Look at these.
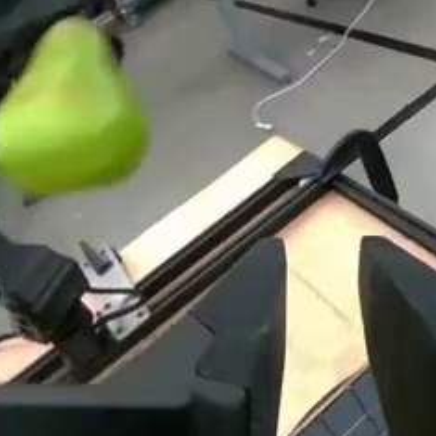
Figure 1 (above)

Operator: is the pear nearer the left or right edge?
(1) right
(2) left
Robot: (2) left
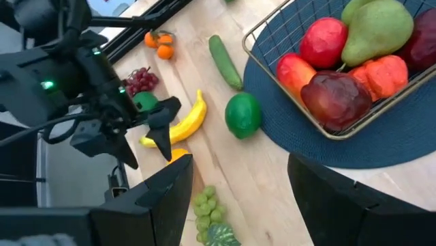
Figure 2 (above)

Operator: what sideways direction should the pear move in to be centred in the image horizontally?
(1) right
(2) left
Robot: (2) left
